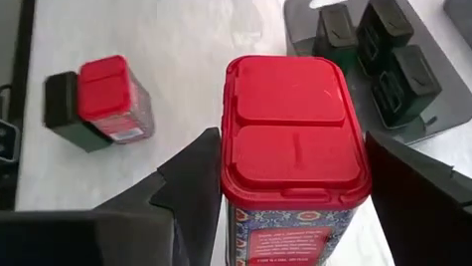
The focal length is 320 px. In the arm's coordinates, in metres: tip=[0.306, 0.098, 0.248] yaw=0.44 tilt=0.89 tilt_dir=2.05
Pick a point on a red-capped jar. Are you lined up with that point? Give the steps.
Red-capped jar: at (292, 141)
Going straight down, the gripper lands at: (294, 143)
Offset right in the picture ≈ -0.002 m
Offset up in the picture ≈ -0.005 m
Picture right, in the arm's axes = (cos(yaw), sin(yaw)) = (cos(0.44), sin(0.44)) = (0.905, 0.426)
Picture up, in the arm's axes = (-sin(yaw), cos(yaw)) = (-0.426, 0.905)
Move = offset right × picture right + offset up × picture up = -0.002 × (0.905, 0.426) + (-0.005) × (-0.426, 0.905) = (0.000, -0.005) m
New position = tip + move = (0.306, 0.098) + (0.000, -0.005) = (0.306, 0.093) m
Distance to move = √(0.000² + (-0.005)²) = 0.005 m
Lined up (within 0.02 m)? 0.005 < 0.02, so yes
